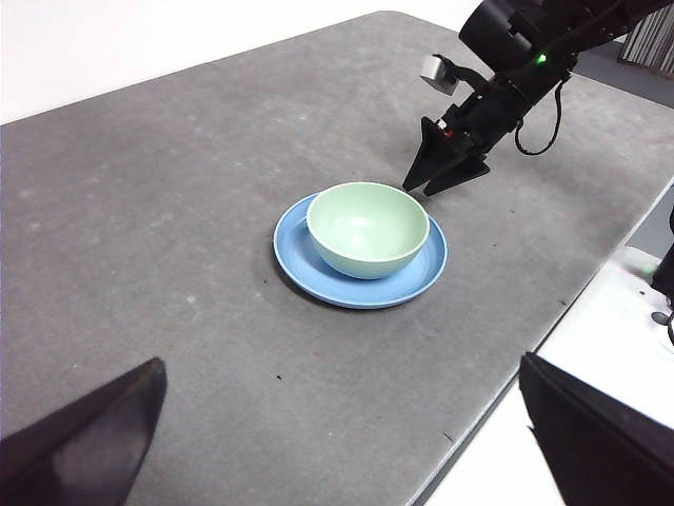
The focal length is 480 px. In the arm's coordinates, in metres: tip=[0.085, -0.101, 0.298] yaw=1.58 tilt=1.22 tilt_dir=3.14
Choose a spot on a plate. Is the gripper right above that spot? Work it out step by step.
Plate: pixel (300, 258)
Where the gripper would land: below the picture
Offset right in the picture ≈ -0.045 m
Offset up in the picture ≈ 0.333 m
Picture right, in the arm's axes = (cos(yaw), sin(yaw)) = (cos(1.58), sin(1.58)) = (-0.009, 1.000)
Picture up, in the arm's axes = (-sin(yaw), cos(yaw)) = (-1.000, -0.009)
Move = offset right × picture right + offset up × picture up = -0.045 × (-0.009, 1.000) + 0.333 × (-1.000, -0.009) = (-0.333, -0.048) m
New position = tip + move = (0.085, -0.101) + (-0.333, -0.048) = (-0.248, -0.149) m
Distance to move = √((-0.333)² + (-0.048)²) = 0.336 m
Lined up (within 0.02 m)? 0.336 ≥ 0.02, so no
